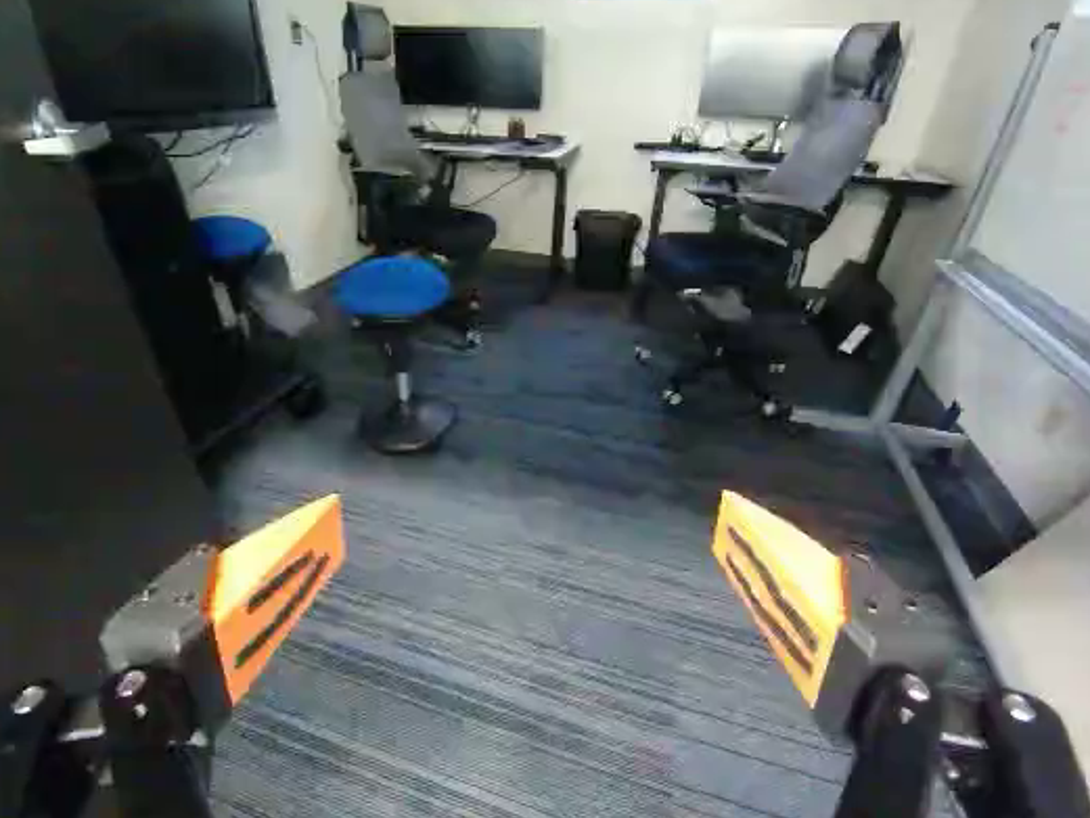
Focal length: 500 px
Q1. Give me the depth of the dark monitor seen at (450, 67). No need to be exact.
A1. 262 cm.

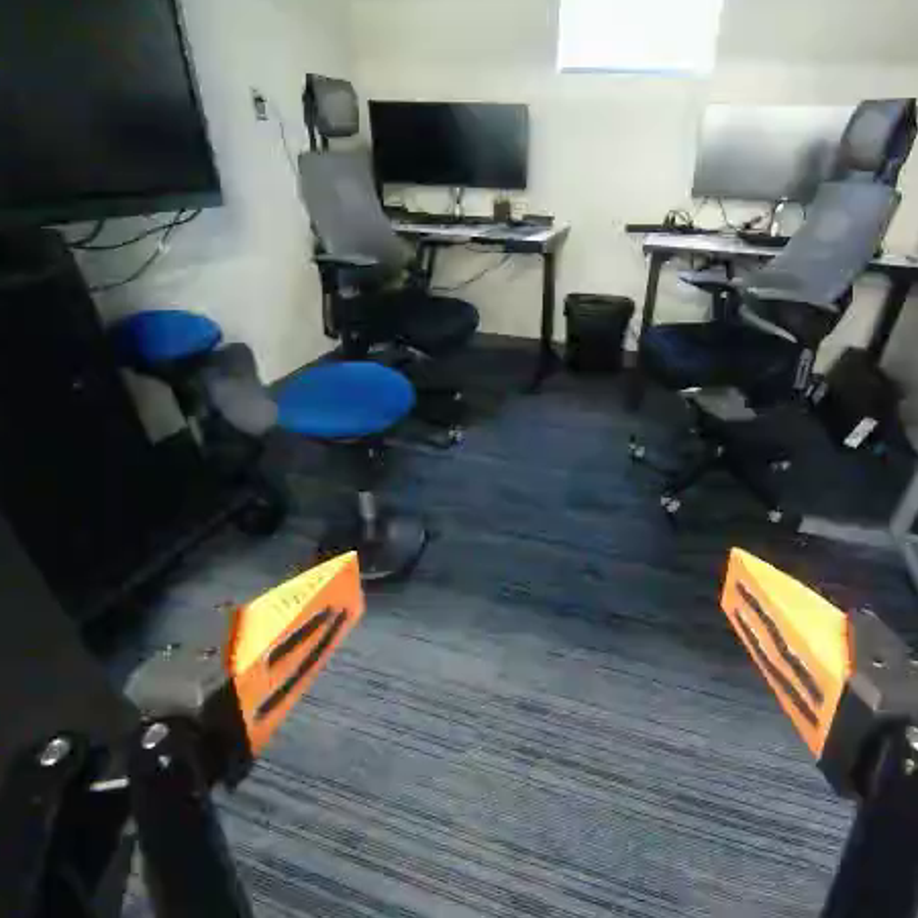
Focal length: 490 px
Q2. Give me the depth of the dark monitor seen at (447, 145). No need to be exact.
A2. 240 cm.

